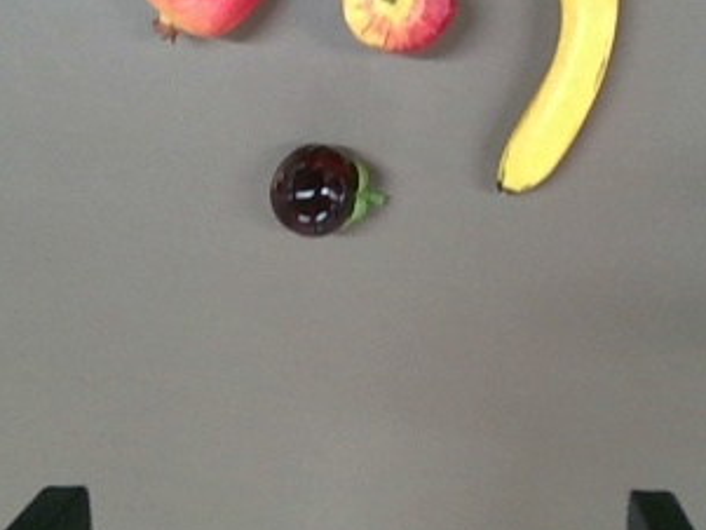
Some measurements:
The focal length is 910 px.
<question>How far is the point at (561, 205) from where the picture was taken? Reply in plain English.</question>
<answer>The estimated depth of the point at (561, 205) from the camera is 614 mm.</answer>
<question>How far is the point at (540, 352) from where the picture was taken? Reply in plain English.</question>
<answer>The estimated depth of the point at (540, 352) from the camera is 642 mm.</answer>
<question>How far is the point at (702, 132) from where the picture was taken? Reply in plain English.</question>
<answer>The estimated depth of the point at (702, 132) from the camera is 584 mm.</answer>
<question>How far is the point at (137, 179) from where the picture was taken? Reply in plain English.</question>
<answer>The estimated depth of the point at (137, 179) from the camera is 665 mm.</answer>
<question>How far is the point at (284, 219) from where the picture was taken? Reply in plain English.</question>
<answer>The estimated depth of the point at (284, 219) from the camera is 603 mm.</answer>
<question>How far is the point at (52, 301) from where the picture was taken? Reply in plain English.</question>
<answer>The estimated depth of the point at (52, 301) from the camera is 700 mm.</answer>
